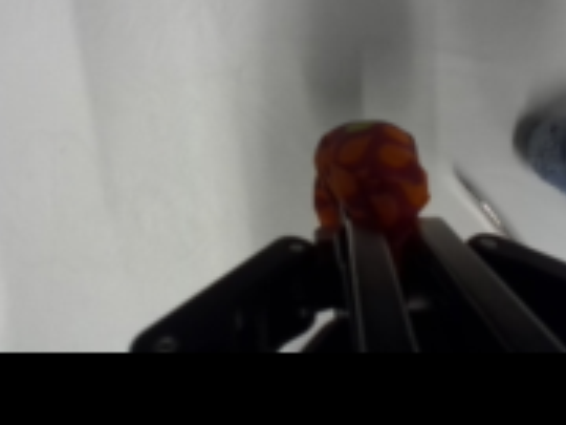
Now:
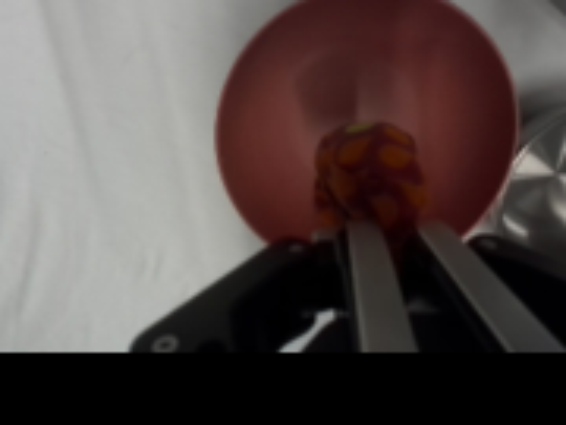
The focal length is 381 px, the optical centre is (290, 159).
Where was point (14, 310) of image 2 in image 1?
out of view
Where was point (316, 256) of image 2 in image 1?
on the gripper
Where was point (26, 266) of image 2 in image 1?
out of view
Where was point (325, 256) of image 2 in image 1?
on the gripper
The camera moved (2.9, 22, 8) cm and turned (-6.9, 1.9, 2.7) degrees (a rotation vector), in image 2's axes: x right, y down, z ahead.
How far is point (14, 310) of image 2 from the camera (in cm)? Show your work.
In image 1: out of view, so can't triangulate
Depth ≈ 33.2 cm
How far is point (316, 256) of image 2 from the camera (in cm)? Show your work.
In image 1: it moves with the camera, so can't triangulate
Depth ≈ 11.0 cm
